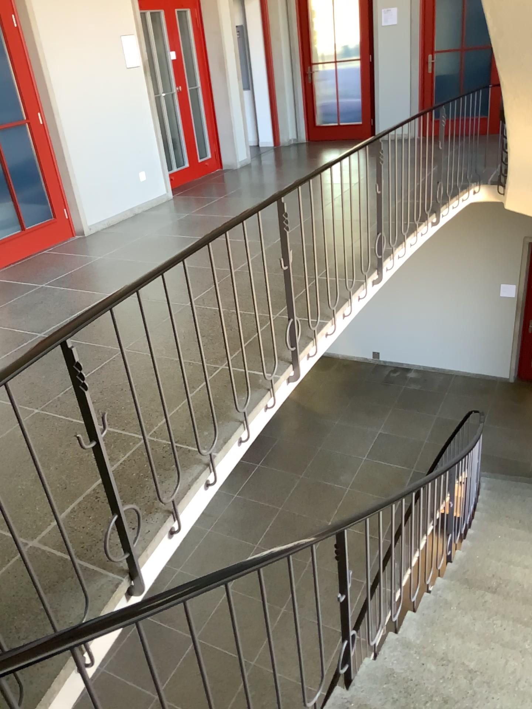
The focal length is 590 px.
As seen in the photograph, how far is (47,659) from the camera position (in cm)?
167

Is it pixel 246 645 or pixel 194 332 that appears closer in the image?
pixel 246 645

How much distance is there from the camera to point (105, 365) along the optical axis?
3148 millimetres

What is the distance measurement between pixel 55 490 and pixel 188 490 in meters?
0.52

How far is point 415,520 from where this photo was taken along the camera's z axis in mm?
3201

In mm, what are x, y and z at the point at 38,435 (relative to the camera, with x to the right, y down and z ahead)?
(-1035, 403, 2686)

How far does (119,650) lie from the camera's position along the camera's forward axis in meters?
1.84

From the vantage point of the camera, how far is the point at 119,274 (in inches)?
186

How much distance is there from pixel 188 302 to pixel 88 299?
2275 mm

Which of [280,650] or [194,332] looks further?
[194,332]

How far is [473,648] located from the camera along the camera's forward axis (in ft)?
9.86

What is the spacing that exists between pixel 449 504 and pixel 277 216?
2432mm

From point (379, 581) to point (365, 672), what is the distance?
0.39m

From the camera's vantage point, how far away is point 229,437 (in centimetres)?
267

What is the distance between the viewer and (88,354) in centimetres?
325

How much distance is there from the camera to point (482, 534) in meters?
4.86

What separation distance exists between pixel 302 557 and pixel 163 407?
3.61 ft

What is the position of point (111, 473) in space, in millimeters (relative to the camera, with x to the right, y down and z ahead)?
(-622, 513, 2371)

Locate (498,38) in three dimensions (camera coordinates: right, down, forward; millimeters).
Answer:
(1071, -1410, 2684)

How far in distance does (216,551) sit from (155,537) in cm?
57
